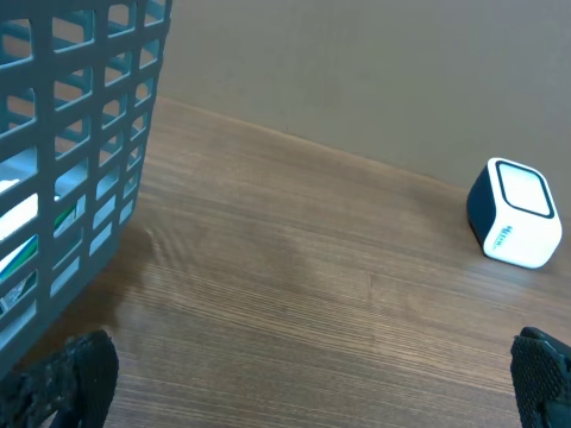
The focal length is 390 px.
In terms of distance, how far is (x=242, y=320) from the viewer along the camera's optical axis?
0.976 ft

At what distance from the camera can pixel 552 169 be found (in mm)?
578

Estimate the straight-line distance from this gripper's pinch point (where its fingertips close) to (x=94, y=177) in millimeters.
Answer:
174

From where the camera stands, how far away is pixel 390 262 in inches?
15.77

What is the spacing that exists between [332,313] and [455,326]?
0.12 m

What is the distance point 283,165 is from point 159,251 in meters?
0.23

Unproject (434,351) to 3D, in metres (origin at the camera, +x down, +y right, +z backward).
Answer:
(0.116, 0.126, -0.315)

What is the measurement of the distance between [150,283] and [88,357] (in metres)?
0.23

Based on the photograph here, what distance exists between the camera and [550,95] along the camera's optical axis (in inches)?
20.51

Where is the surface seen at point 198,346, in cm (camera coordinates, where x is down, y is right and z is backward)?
(9.1, -5.9, -27.0)

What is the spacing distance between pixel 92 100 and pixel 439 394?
295mm

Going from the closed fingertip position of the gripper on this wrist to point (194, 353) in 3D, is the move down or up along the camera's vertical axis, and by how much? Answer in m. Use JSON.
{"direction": "down", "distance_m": 0.061}

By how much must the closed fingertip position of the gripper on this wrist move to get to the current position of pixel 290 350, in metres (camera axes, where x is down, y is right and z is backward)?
(0.067, -0.002, -0.190)

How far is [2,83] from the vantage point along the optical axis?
0.419 feet

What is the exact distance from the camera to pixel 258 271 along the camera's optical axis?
0.34 metres

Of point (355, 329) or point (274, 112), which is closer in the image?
point (355, 329)

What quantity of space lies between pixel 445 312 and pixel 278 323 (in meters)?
0.17

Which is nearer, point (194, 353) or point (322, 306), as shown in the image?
point (194, 353)

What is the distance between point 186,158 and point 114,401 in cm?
29.8

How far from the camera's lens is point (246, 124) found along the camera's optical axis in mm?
596

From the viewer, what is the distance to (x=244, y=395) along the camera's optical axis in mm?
249

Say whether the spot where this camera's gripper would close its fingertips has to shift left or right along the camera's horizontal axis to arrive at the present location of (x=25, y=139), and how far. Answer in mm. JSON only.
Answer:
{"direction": "left", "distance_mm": 102}

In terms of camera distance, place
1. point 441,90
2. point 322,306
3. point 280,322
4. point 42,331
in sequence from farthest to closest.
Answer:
point 441,90, point 322,306, point 280,322, point 42,331

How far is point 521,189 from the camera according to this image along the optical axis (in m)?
0.46

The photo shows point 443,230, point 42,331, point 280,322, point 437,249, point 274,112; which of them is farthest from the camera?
point 274,112

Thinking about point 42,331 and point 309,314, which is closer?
point 42,331

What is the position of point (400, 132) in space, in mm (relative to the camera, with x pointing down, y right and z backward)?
(-126, 178, -585)
